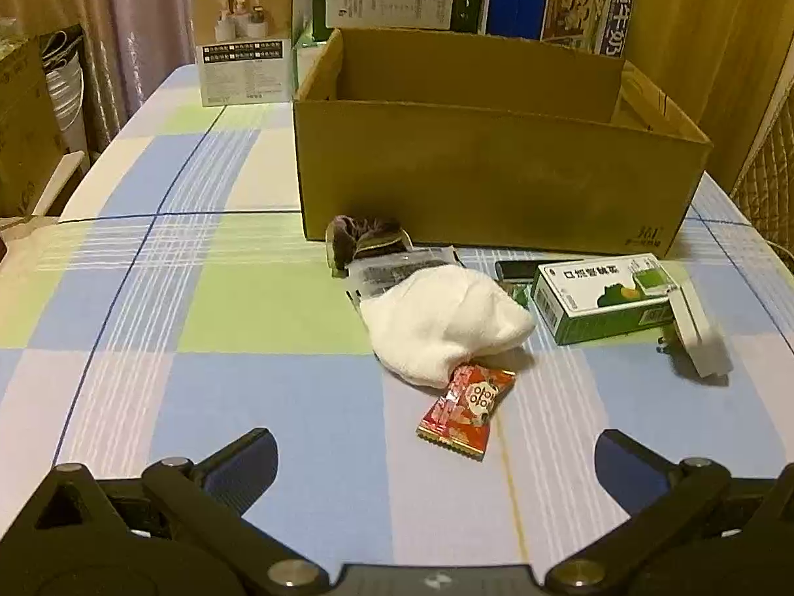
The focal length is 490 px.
is the white sock at column 444, row 325 over 12 centimeters wide
no
Kindly provide the distance between the open cardboard box at column 496, row 168 and the red snack packet at column 467, row 403. [centimetres] A rough figure will do. Use a full sentence.
The red snack packet at column 467, row 403 lies at a distance from the open cardboard box at column 496, row 168 of about 18 centimeters.
What distance is there between the table at column 235, row 305 and the green-and-white carton at column 604, row 296, in centimetres? A rough figure will do. Use a full sentence.
The estimated distance from the green-and-white carton at column 604, row 296 to the table at column 235, row 305 is 28 centimeters.
